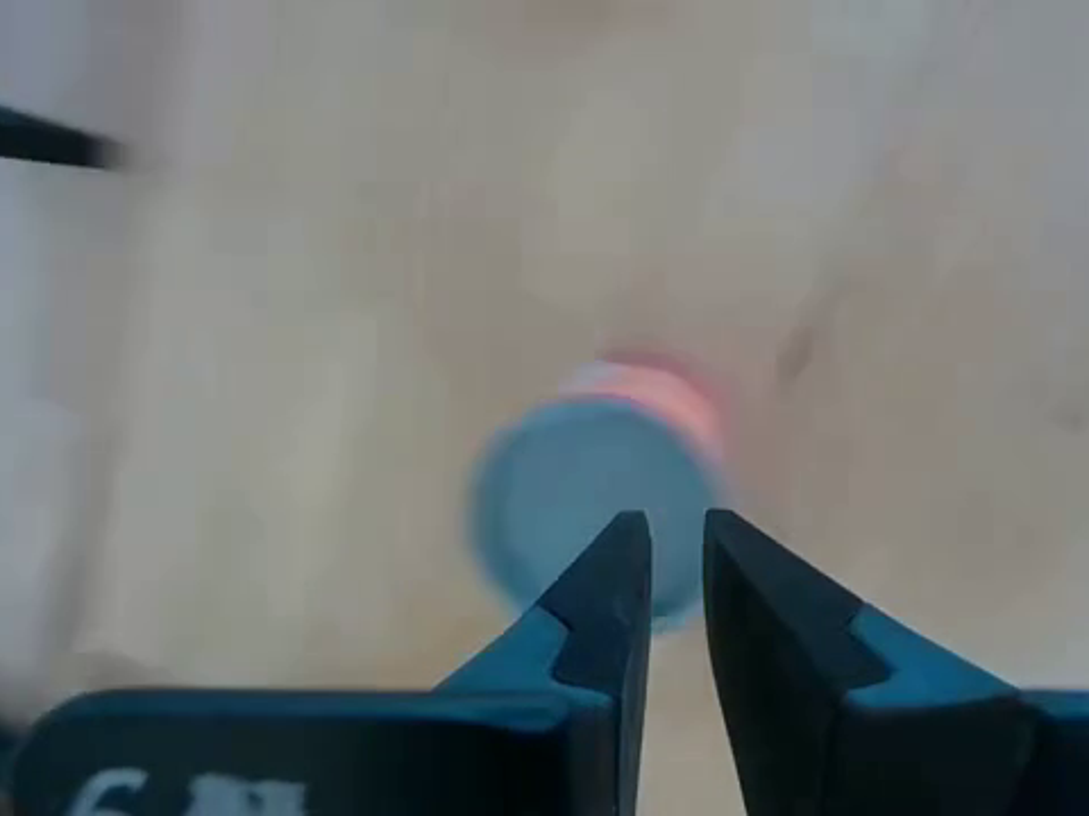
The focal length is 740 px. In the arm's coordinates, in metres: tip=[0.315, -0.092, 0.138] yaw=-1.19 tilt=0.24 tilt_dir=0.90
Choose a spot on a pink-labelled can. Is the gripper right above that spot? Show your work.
Pink-labelled can: pixel (611, 449)
Spot straight below the gripper: (678, 458)
Error right in the image: about -0.015 m
Error up in the image: about 0.002 m
Image right, in the arm's axes = (cos(yaw), sin(yaw)) = (cos(-1.19), sin(-1.19)) = (0.372, -0.928)
Image up, in the arm's axes = (-sin(yaw), cos(yaw)) = (0.928, 0.372)
Move = error right * image right + error up * image up = -0.015 * (0.372, -0.928) + 0.002 * (0.928, 0.372) = (-0.004, 0.015) m
Goal = tip + move = (0.315, -0.092) + (-0.004, 0.015) = (0.311, -0.077) m
Length of the move = sqrt((-0.004)^2 + 0.015^2) = 0.016 m
Lined up (within 0.02 m)? 0.016 < 0.02, so yes
